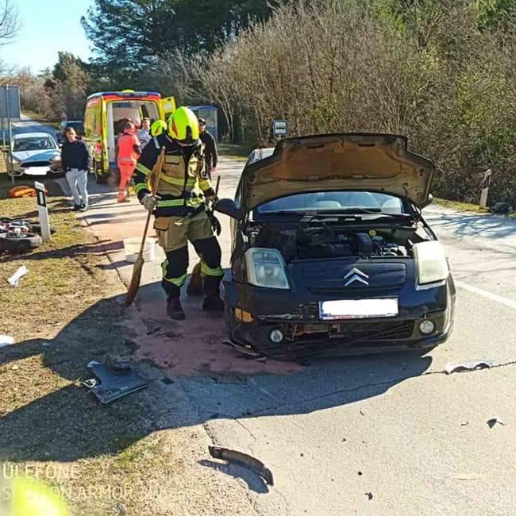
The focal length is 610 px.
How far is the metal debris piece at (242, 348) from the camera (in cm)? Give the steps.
Endpoints: (222, 343), (262, 355)
Physical size: about 31.7 cm
Apparent size = sqrt((262 - 222)^2 + (355 - 343)^2) = 42 px
Distance = focal length * physical size / apparent size = 610 * 31.7 / 42 = 460.4 cm
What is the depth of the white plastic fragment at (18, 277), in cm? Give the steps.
Endpoints: (9, 285), (27, 268)
Physical size: about 29.6 cm
Apparent size = sqrt((27 - 9)^2 + (285 - 268)^2) = 25 px
Distance = focal length * physical size / apparent size = 610 * 29.6 / 25 = 722.2 cm
